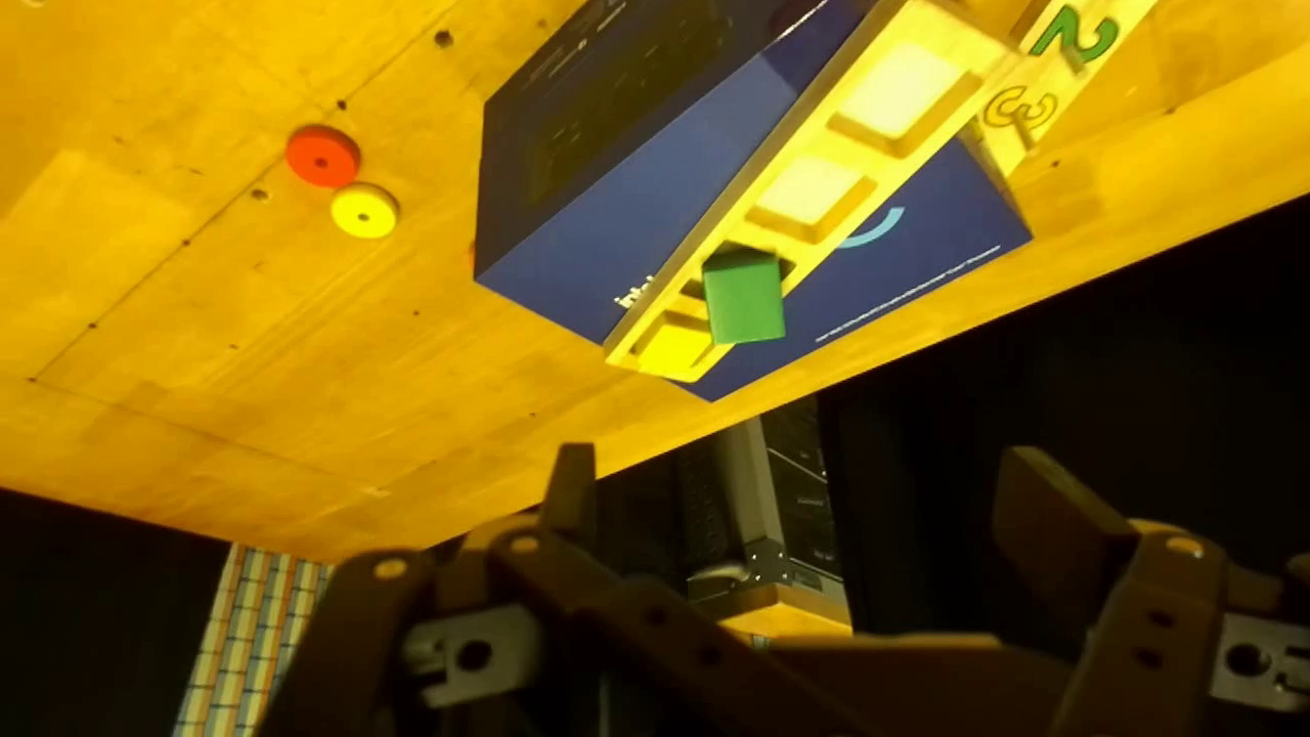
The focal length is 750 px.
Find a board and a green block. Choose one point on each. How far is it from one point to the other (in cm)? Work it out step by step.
Board: at (808, 193), depth ≈ 29.6 cm
Green block: at (744, 298), depth ≈ 31.6 cm
Difference across the image ≈ 4.5 cm
Depth difference = 31.6 − 29.6 = 2.0 cm
Distance = √(difference across the image² + depth difference²) = √(4.5² + 2.0²) = 4.9 cm
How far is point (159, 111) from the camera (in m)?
0.39
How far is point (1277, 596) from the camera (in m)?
0.11
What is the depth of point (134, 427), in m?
0.65
